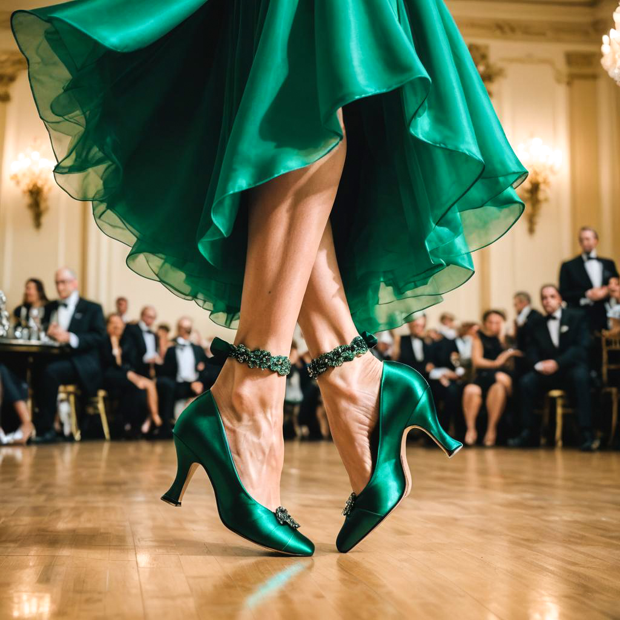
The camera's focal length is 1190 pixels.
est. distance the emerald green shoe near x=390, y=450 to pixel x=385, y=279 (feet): 1
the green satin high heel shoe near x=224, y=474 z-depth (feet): 4
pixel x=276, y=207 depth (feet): 4
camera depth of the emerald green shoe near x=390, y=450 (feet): 4
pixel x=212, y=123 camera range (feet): 5
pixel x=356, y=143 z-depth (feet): 5
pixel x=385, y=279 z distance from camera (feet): 5
